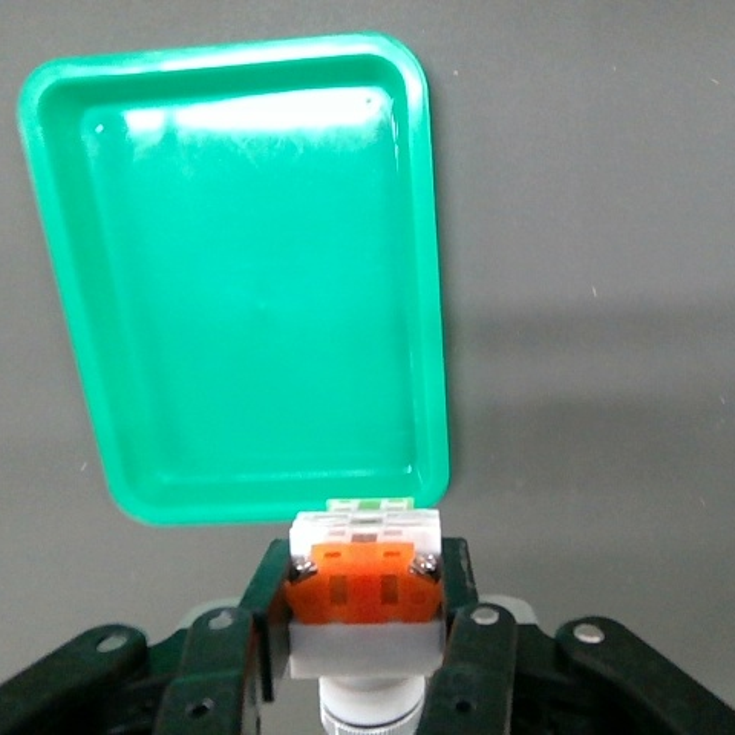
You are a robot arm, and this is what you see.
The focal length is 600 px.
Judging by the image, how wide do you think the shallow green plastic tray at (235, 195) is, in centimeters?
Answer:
26.4 cm
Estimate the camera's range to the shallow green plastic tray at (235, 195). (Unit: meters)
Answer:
0.415 m
